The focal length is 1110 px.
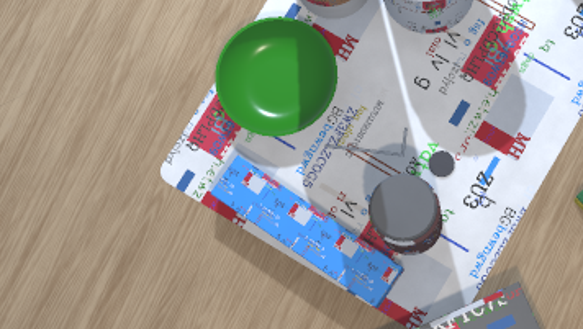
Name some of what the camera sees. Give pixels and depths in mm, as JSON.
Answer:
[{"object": "bowl", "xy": [275, 76], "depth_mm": 1062}]

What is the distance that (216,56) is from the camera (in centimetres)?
107.9

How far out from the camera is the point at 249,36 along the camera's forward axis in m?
1.060

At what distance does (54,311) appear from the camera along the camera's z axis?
3.484 ft

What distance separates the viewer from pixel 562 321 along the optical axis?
0.987m

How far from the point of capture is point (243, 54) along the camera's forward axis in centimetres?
106.5
